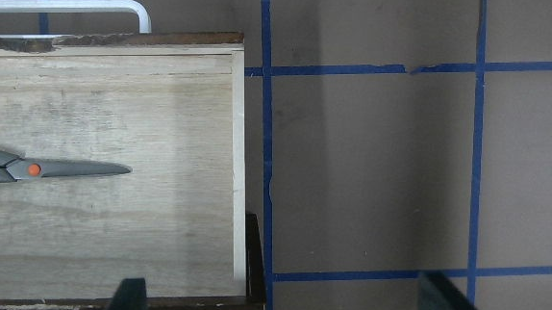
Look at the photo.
What is the fingertip distance to the scissors at (24, 168)? Use mm. A rough figure will do. Answer: Approximately 302 millimeters
